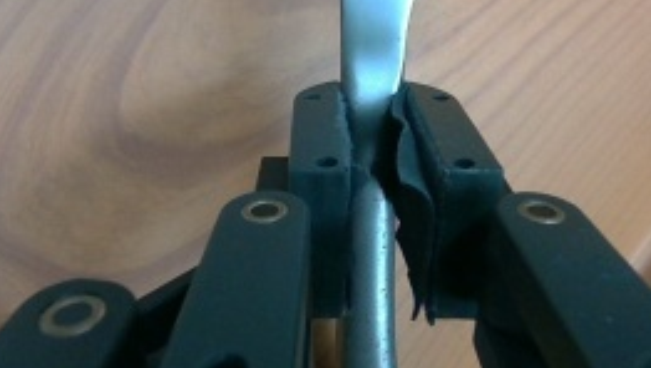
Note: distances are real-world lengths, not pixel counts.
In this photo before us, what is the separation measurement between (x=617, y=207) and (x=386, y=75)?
0.384 feet

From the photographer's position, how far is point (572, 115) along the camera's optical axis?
0.165m

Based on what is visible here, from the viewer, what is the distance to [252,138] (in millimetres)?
126

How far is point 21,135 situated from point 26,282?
0.097 feet

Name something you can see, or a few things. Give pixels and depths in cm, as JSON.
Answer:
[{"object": "brown wooden tray", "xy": [55, 41], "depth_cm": 10.8}]

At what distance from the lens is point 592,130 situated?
0.169 meters

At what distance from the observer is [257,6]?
123mm

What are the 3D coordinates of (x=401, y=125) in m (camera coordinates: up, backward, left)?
(0.011, -0.098, -0.014)

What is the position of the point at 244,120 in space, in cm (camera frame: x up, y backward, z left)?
(1.5, -12.5, 1.9)

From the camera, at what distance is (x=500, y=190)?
0.079 meters

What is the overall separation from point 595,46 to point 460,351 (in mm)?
103

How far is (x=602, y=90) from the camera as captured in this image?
0.556 feet

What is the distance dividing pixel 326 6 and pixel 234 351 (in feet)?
0.319

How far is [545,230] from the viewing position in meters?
0.072

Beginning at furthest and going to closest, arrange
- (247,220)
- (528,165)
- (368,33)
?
(528,165), (368,33), (247,220)

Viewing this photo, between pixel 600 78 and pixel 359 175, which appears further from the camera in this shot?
pixel 600 78

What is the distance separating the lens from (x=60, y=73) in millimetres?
109

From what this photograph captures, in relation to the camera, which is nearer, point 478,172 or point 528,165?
point 478,172
